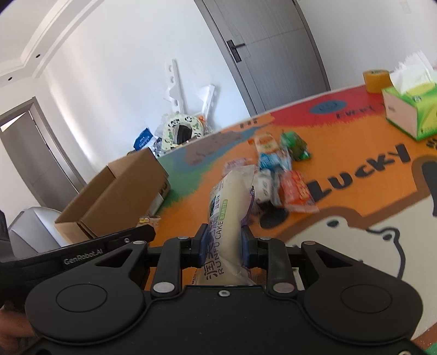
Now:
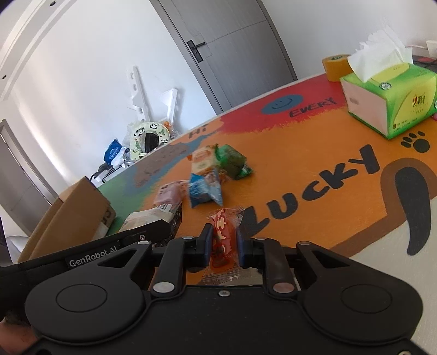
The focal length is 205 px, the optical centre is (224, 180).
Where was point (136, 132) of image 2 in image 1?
[171, 123]
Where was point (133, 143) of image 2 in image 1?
[166, 133]
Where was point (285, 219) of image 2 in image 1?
[343, 189]
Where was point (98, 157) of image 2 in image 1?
[127, 143]
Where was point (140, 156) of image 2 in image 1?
[171, 146]
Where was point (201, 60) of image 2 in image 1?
[240, 60]
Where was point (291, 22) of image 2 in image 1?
[329, 32]
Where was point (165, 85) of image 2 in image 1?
[202, 81]
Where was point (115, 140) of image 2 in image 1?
[147, 129]
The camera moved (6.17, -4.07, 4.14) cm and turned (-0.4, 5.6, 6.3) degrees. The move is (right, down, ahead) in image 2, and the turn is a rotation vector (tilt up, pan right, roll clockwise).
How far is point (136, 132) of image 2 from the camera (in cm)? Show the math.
Same point in image 1: (171, 123)
Lens distortion: too large to triangulate
Depth by eye ≈ 155.1 cm
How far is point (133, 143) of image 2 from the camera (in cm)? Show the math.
Same point in image 1: (166, 133)
Lens distortion: too large to triangulate
Depth by eye ≈ 159.3 cm
